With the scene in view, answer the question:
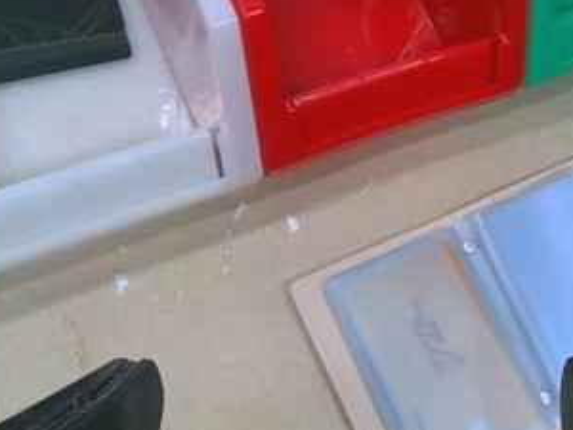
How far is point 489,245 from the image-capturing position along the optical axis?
344 millimetres

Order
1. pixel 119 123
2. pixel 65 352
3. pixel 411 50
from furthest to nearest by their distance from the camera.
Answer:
pixel 411 50 > pixel 119 123 > pixel 65 352

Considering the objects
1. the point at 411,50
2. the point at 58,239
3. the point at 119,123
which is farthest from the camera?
the point at 411,50

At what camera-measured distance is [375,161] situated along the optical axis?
35.5 cm

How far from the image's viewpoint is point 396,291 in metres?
0.335

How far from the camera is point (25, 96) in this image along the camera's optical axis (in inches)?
13.24

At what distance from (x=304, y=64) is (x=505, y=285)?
0.128 metres

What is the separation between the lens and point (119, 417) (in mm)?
128

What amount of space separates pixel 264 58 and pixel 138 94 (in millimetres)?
78

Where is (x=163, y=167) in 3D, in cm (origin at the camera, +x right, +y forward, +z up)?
(-4.1, 29.4, 1.6)

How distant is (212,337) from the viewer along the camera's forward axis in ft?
1.056

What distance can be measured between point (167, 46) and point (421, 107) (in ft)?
0.343

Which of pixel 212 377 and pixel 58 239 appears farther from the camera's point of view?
pixel 212 377

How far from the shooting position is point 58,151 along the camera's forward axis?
13.05 inches

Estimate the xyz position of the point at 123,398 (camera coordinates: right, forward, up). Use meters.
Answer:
(-0.025, 0.130, -0.028)

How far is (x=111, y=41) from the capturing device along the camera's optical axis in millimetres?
344

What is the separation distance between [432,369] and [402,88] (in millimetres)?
113

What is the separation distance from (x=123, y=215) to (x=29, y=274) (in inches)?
1.92

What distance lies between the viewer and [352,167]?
13.87 inches

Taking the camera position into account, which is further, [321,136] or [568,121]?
[568,121]

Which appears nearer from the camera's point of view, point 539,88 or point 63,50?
point 63,50

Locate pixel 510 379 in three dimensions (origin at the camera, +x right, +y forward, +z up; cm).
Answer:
(9.3, 32.9, -6.8)

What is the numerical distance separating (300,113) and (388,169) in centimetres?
6.6
